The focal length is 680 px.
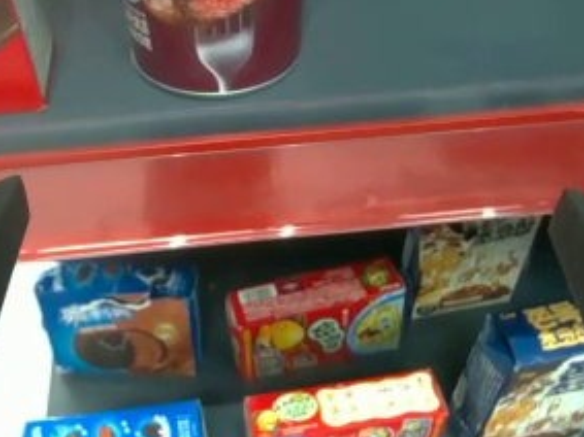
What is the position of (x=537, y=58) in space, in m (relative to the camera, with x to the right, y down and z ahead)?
(0.088, -0.058, 0.254)

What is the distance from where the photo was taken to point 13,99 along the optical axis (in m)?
0.225

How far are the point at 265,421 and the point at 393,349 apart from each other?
15.8 centimetres

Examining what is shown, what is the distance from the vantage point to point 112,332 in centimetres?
53.8

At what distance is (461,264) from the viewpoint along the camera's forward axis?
574 millimetres

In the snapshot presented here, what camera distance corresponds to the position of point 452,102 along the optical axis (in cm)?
24.2

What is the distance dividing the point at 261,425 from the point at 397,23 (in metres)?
0.301

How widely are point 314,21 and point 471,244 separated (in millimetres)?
337

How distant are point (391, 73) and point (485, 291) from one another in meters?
0.399

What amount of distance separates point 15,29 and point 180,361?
0.396 meters

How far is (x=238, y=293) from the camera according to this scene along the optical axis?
1.762 ft

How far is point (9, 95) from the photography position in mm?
224

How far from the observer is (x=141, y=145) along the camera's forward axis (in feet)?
0.733

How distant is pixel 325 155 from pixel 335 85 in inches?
1.03

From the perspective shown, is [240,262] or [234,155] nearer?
[234,155]

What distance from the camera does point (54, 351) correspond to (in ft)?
1.801

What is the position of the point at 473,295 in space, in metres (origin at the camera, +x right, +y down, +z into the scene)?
(0.158, 0.068, 0.605)

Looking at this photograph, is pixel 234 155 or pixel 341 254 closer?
pixel 234 155

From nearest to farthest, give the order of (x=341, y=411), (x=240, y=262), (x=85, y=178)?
1. (x=85, y=178)
2. (x=341, y=411)
3. (x=240, y=262)

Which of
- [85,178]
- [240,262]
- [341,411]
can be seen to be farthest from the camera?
[240,262]

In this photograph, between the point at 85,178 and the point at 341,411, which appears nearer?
the point at 85,178

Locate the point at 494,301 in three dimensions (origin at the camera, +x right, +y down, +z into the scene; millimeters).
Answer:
(179, 75, 617)

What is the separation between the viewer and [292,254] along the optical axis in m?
0.588
